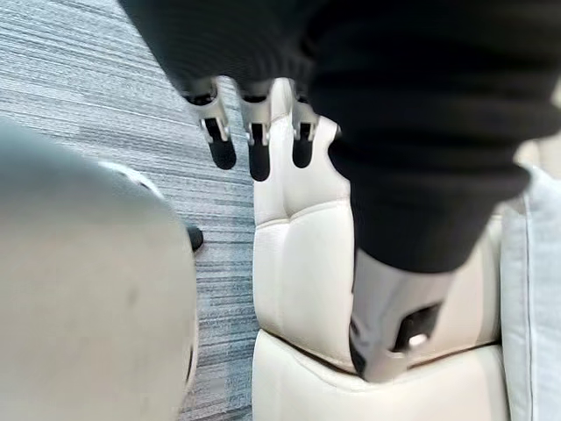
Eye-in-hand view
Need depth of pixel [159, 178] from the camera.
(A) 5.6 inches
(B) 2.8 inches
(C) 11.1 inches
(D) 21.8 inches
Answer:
D
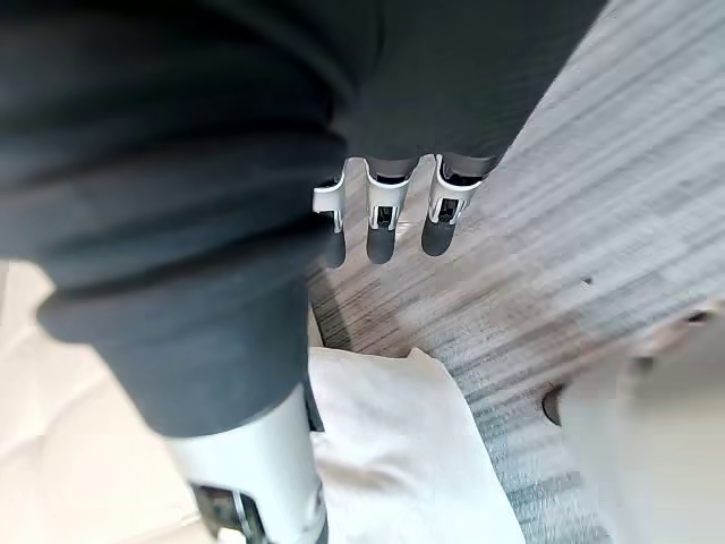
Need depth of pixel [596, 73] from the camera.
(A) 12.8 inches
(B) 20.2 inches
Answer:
B
